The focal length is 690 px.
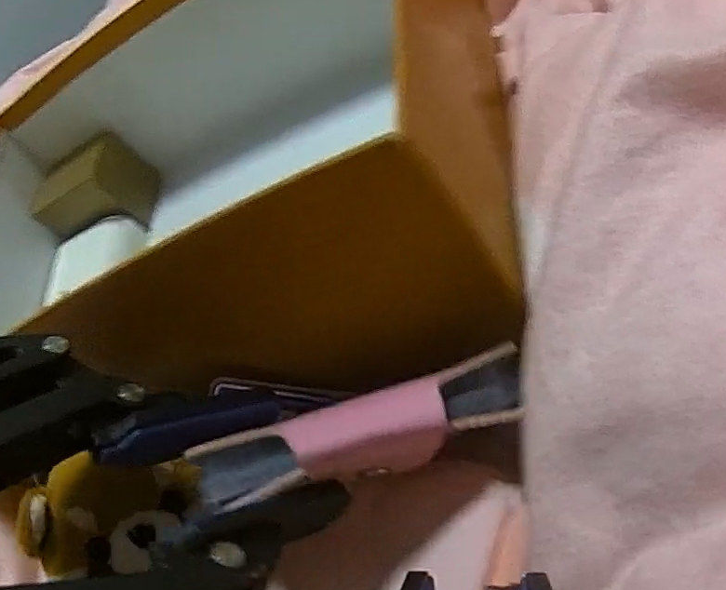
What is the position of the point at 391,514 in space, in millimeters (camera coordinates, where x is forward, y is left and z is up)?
(209, -8, -67)

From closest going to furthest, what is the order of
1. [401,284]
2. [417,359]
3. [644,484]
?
[644,484]
[401,284]
[417,359]

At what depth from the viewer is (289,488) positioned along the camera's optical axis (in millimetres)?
181

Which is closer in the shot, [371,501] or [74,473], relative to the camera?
[74,473]

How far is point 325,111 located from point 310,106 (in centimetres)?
1.5

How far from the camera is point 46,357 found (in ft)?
0.628

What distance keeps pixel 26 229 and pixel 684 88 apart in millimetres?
390

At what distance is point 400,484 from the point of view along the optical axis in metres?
0.214

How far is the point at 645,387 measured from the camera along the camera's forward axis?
14.7cm

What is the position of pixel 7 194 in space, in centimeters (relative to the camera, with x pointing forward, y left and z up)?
(40.7, 22.9, 7.2)

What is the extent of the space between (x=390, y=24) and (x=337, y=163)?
0.234m

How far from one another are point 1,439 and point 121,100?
30.0 cm

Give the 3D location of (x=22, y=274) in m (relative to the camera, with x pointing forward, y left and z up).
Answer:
(0.404, 0.214, 0.021)

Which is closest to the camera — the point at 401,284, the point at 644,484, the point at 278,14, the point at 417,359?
the point at 644,484

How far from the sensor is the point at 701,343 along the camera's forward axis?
0.457 feet

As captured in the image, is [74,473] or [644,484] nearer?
[644,484]

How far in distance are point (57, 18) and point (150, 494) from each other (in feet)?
6.395

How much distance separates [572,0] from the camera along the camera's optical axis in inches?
13.24

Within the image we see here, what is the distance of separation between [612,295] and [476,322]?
0.233 ft

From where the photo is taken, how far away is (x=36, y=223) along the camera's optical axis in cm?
42.5

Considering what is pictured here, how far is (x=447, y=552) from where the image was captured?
19.2cm

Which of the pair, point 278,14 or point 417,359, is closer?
point 417,359

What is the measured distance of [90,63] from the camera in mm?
383
